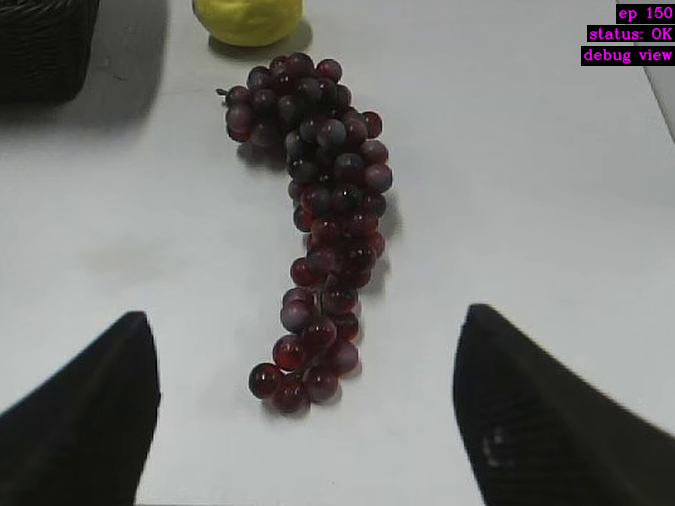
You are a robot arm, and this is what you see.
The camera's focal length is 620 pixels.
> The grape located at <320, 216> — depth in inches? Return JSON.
{"result_in": 14.8}
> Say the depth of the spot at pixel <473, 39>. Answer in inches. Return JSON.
{"result_in": 21.2}
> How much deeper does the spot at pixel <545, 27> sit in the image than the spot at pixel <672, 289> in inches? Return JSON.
{"result_in": 5.9}
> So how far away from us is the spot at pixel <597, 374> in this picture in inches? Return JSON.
{"result_in": 14.2}
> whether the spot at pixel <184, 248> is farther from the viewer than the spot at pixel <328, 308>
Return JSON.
{"result": true}
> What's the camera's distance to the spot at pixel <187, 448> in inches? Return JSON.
{"result_in": 13.4}
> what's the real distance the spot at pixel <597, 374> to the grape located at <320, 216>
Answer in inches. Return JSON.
{"result_in": 7.2}
